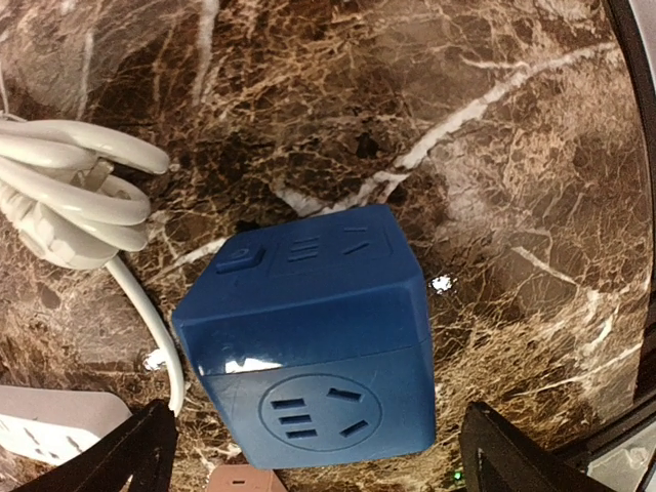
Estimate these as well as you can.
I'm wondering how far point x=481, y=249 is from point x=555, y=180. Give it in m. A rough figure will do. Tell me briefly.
The direct distance between point x=555, y=180 and point x=481, y=249 works out to 0.04 m.
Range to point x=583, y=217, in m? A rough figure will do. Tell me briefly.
In camera coordinates, point x=583, y=217 has a depth of 0.12 m.
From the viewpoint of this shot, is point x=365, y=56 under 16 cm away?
yep
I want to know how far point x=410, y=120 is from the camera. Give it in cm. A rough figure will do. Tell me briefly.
The z-distance from the camera to point x=410, y=120 is 11 cm.
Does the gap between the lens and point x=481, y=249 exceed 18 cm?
nope
